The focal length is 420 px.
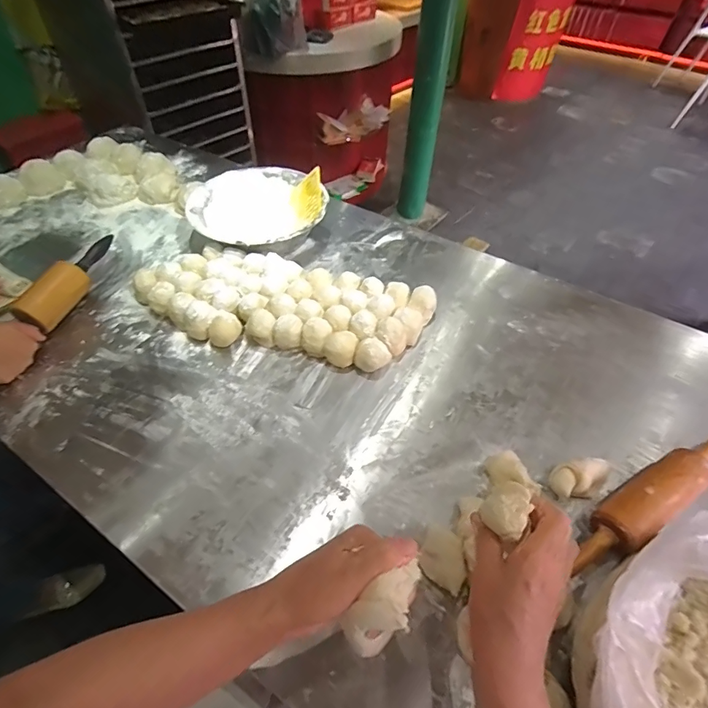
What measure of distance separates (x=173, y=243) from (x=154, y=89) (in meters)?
1.004

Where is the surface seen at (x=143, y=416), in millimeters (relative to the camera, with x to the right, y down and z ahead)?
(-316, 94, 614)

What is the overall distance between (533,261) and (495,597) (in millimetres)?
2047

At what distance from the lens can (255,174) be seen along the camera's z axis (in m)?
0.903

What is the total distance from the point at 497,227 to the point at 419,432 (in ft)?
6.665

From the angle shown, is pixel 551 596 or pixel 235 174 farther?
pixel 235 174

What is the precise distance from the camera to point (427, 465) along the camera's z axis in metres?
0.575

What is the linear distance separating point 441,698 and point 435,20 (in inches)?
84.82

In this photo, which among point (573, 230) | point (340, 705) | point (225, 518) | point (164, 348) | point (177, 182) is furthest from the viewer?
point (573, 230)

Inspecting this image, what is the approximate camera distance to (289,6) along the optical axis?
156.6 centimetres

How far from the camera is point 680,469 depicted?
0.527 metres

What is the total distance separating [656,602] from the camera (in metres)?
0.340

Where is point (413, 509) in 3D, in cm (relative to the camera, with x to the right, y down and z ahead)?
(7.6, 19.9, 53.7)

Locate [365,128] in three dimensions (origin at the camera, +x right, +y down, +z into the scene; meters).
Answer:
(0.059, -1.130, 2.071)

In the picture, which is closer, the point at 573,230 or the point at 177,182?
the point at 177,182

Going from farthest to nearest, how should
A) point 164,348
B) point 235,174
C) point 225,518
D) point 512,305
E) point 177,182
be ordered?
point 177,182 > point 235,174 > point 512,305 > point 164,348 > point 225,518

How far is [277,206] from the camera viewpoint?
2.963 ft

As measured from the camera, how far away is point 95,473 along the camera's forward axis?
542 mm

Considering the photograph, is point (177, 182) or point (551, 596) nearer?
point (551, 596)

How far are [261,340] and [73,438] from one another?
0.304 meters

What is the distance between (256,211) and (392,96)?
6.483 feet

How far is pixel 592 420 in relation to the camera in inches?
24.62

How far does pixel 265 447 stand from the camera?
22.76 inches
